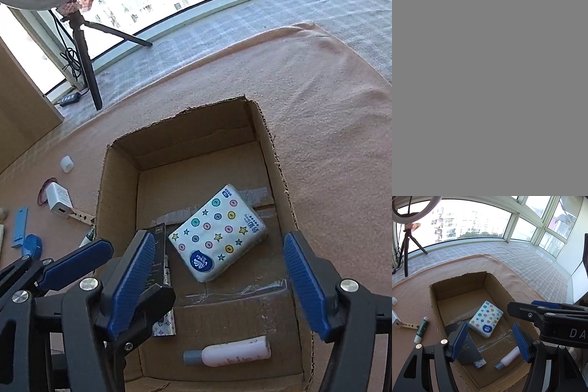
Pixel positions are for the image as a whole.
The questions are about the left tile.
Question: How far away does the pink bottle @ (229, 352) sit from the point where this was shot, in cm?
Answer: 16.1cm.

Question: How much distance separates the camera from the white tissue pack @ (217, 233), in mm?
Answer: 209mm.

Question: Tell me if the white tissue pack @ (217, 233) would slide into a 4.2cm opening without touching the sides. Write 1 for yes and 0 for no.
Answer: 0

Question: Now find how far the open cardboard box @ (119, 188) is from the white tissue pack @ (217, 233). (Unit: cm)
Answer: 12.5cm.

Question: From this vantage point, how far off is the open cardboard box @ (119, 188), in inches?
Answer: 10.4in.

